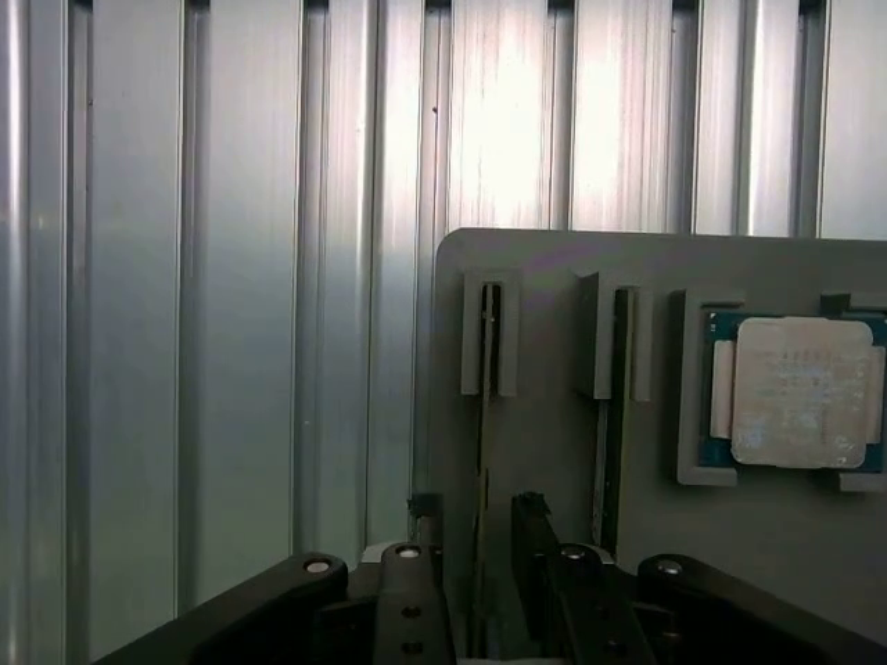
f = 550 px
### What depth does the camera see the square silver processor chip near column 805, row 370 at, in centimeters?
That's 15 cm.

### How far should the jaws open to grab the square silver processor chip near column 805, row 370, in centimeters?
Around 4 cm, I'd say.

